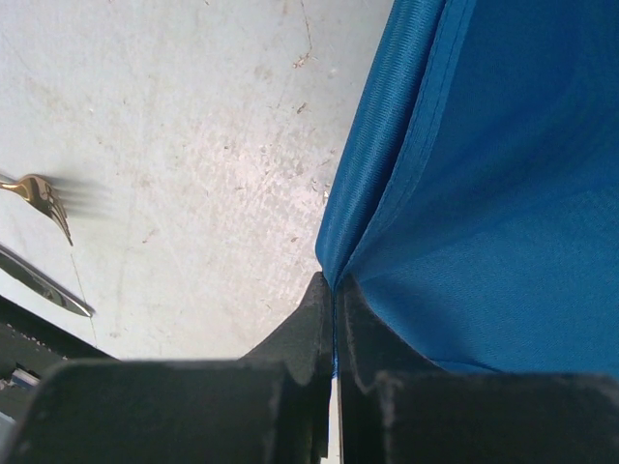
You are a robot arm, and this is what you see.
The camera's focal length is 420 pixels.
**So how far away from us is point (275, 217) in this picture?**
8.0 inches

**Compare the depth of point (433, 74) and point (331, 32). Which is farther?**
point (331, 32)

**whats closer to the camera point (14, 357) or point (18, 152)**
point (18, 152)

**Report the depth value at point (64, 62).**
8.0 inches

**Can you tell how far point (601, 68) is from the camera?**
4.9 inches

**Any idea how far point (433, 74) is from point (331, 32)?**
1.8 inches

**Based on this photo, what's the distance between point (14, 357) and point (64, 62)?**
9.9 inches

